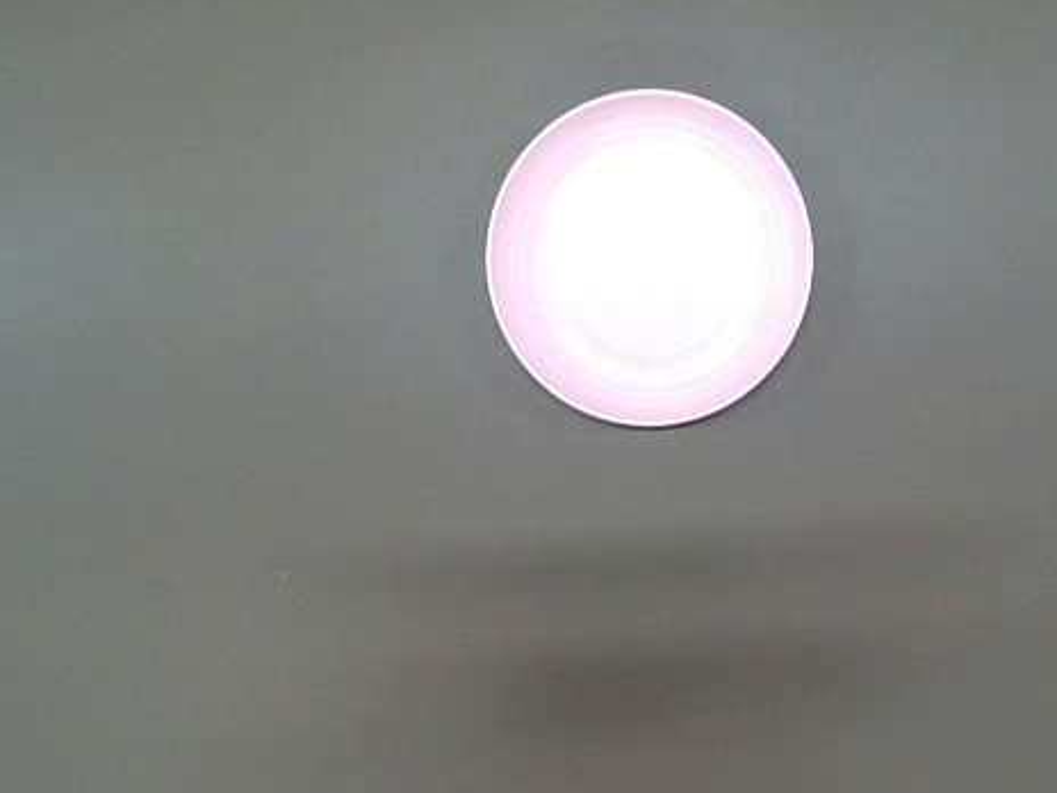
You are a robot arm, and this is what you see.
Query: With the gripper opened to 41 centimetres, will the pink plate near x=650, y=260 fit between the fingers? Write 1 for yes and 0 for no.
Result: 1
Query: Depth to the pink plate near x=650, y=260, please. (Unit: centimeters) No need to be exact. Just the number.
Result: 55
